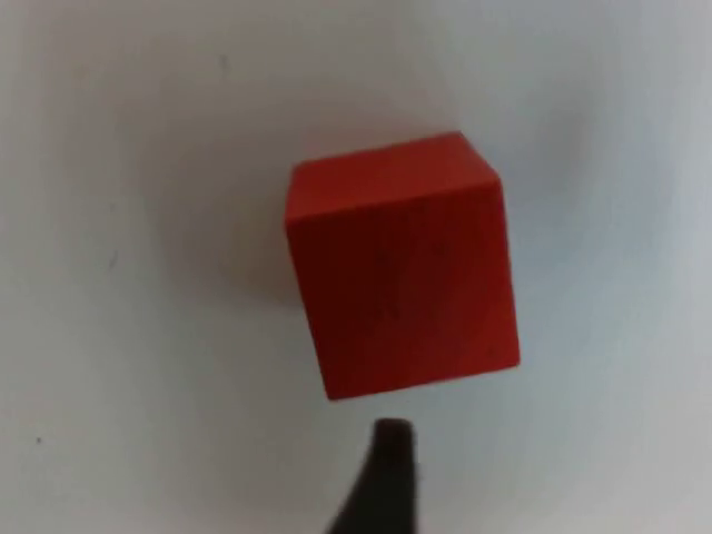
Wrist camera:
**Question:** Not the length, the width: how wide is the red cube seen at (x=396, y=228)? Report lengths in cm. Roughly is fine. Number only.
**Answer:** 5

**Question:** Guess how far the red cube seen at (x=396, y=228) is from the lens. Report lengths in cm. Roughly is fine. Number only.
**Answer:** 15

